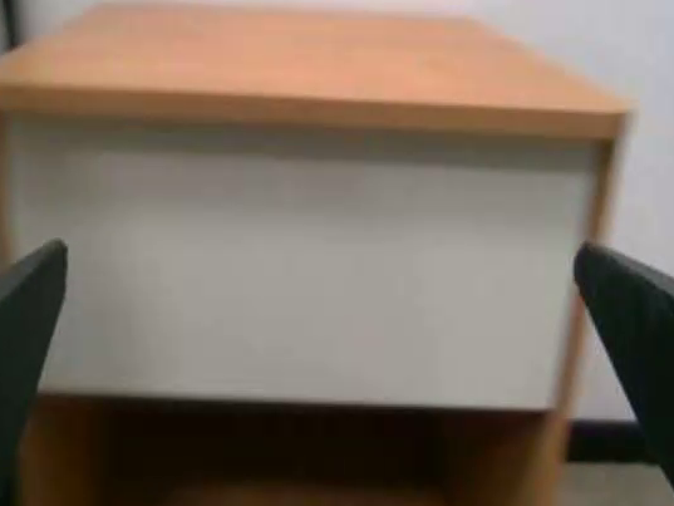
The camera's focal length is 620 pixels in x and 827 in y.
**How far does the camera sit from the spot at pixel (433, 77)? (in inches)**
15.9

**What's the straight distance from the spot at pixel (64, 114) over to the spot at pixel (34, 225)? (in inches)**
2.5

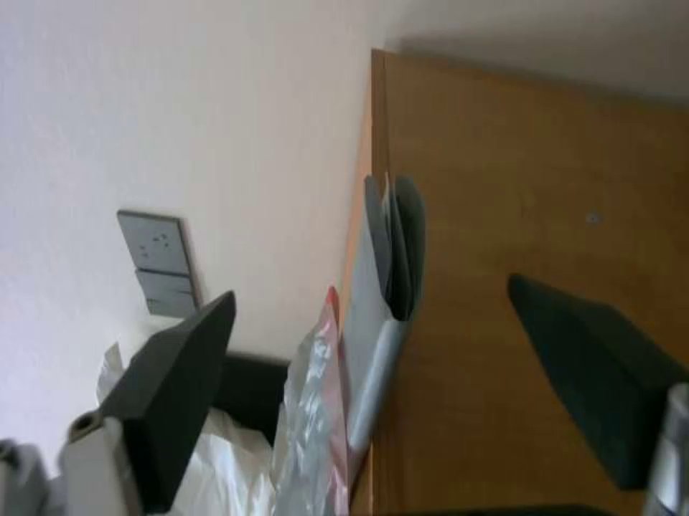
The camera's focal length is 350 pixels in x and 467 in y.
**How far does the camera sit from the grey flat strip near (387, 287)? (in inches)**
4.3

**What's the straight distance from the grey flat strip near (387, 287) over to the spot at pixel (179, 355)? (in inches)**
2.4

